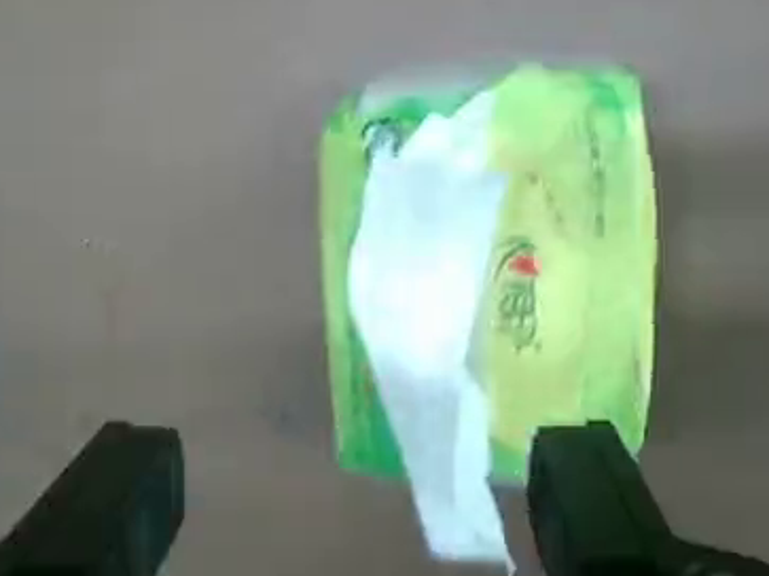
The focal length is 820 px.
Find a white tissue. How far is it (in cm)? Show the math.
Pixel: (424, 276)
Edge pixels: (424, 120), (433, 552)
Size in the image = √((433 − 424)² + (552 − 120)²) = 432 px
Real size ≈ 12.8 cm
Distance = focal length × real size ÷ size in the image = 820 × 12.8 ÷ 432 = 24.3 cm
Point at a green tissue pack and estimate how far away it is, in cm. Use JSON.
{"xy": [524, 276], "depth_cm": 25.1}
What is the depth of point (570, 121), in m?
0.252
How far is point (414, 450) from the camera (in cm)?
23.9
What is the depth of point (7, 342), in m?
0.351
